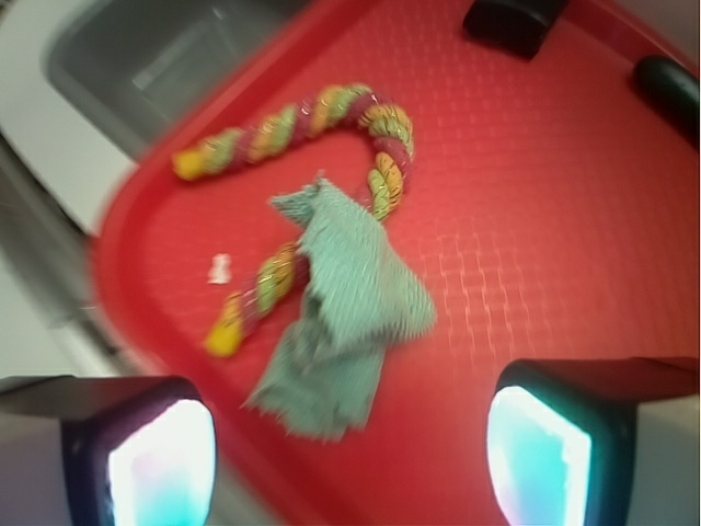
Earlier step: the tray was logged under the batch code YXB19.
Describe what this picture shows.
A red tray holds a crumpled teal cloth lying over a colorful twisted rope, with a tiny white piece and some black objects nearby and two gripper fingers at the bottom edge.

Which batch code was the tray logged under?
YXB19

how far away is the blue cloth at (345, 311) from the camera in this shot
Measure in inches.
Around 3.8 inches.

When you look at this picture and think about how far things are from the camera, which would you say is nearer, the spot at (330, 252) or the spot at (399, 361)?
The spot at (330, 252).

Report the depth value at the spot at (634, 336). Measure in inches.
Around 5.8 inches.

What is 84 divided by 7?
84 divided by 7 is 12.

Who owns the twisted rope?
Can't tell from the photo.

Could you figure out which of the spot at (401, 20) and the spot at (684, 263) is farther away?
The spot at (401, 20).

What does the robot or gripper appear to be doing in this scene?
The open gripper seems to be positioned over a tray, perhaps to pick up one of the items in it.

